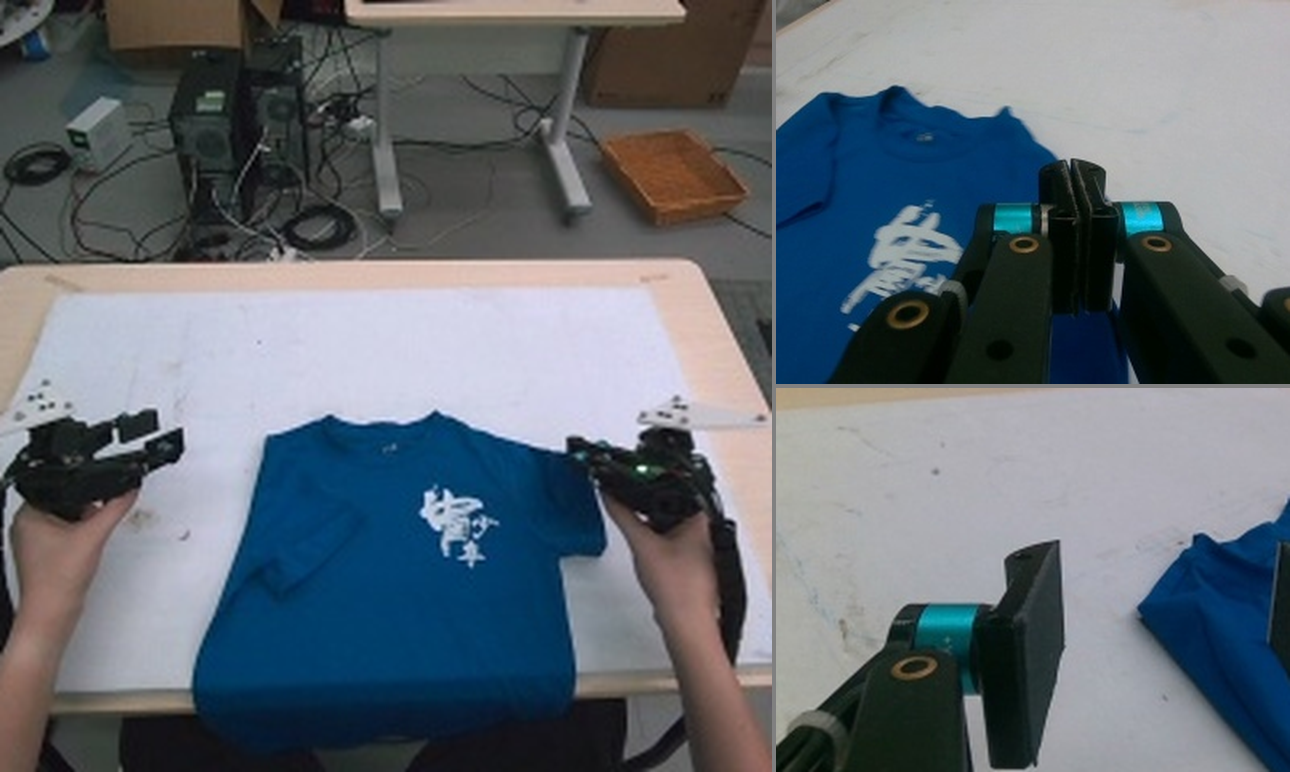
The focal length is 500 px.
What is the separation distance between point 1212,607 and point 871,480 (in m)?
0.195

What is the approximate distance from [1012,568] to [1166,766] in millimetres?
118

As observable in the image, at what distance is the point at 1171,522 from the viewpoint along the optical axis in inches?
11.98

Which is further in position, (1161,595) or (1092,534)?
(1092,534)

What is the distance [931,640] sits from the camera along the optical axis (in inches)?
3.31

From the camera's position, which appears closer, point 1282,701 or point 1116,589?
point 1282,701

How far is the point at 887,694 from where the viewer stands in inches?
2.70

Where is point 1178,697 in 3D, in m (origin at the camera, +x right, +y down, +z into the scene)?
(0.061, 0.050, 0.204)

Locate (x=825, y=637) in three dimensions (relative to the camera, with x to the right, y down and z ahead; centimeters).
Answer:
(-7.7, 2.2, 20.8)

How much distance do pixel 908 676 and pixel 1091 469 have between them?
0.947ft

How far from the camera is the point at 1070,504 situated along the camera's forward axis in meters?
0.303

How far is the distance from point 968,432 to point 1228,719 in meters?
0.254

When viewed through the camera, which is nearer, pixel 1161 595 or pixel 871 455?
pixel 1161 595

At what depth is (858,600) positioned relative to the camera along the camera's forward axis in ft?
0.736

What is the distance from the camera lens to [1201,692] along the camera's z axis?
0.206 m

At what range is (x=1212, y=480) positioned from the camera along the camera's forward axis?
35.7cm

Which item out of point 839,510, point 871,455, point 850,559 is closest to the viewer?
point 850,559

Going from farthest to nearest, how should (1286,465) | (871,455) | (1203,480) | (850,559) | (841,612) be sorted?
1. (1286,465)
2. (1203,480)
3. (871,455)
4. (850,559)
5. (841,612)

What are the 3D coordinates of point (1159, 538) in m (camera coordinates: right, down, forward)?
(0.075, -0.025, 0.290)

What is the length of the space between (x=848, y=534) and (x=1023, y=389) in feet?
0.773

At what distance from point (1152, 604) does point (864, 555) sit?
0.441 ft

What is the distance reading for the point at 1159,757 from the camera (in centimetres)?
18.2

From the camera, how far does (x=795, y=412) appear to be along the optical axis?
33.8cm
